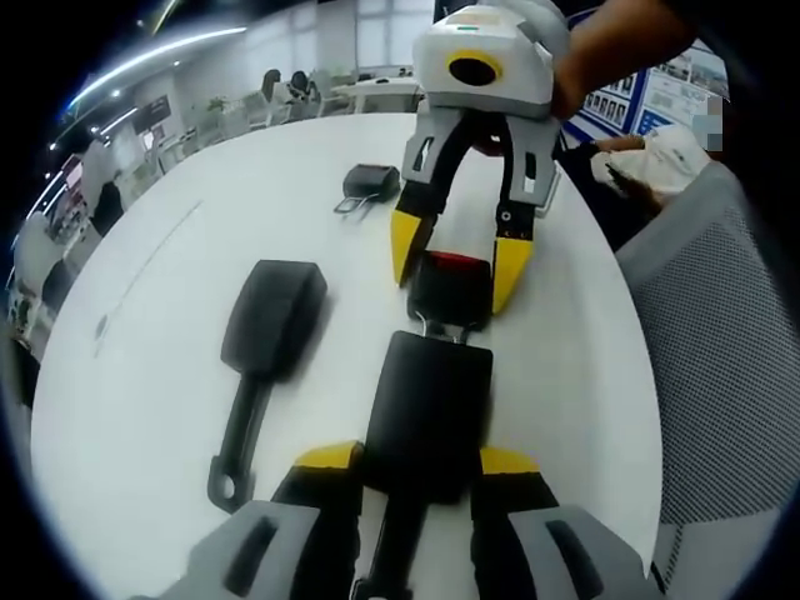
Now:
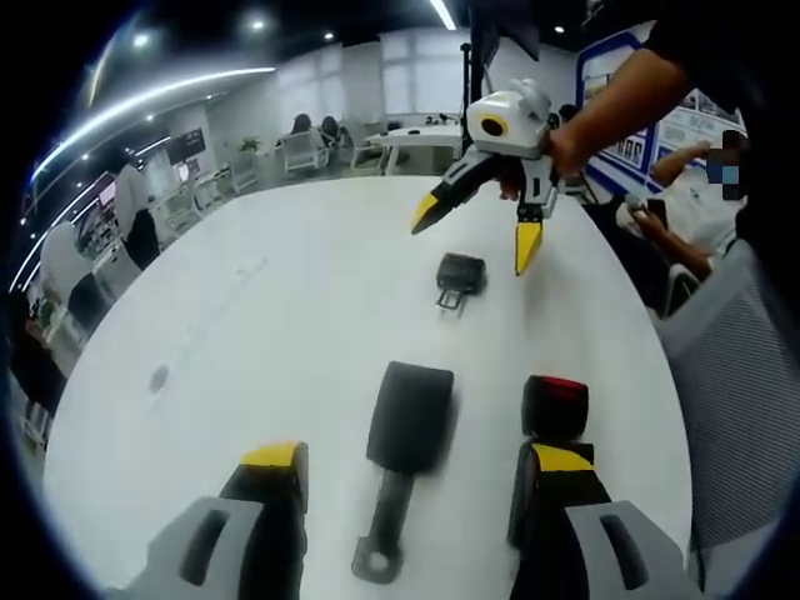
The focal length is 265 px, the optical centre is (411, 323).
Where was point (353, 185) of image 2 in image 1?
[299, 126]
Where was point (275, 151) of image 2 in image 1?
[242, 109]
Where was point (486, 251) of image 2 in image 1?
hidden
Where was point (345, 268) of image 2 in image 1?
[263, 193]
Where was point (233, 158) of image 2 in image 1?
[199, 119]
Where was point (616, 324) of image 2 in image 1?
[560, 238]
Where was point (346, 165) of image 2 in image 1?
[313, 117]
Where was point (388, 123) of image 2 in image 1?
[359, 75]
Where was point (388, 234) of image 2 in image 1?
[314, 160]
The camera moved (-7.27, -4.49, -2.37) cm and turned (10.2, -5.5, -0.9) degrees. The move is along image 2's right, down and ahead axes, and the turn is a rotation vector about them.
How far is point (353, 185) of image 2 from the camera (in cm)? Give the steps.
Match in image 1: (299, 126)
Lens distortion: too large to triangulate
Depth ~ 64.1 cm
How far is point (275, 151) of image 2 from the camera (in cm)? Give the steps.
Match in image 1: (242, 109)
Lens distortion: too large to triangulate
Depth ~ 325.2 cm
